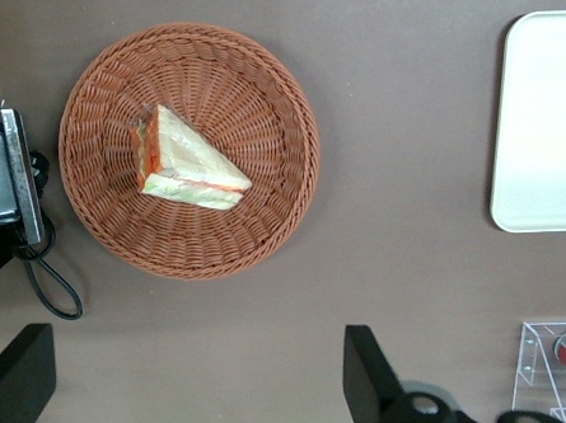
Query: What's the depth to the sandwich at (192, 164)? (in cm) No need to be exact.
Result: 51 cm
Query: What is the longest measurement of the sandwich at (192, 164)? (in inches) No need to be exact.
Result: 5 in
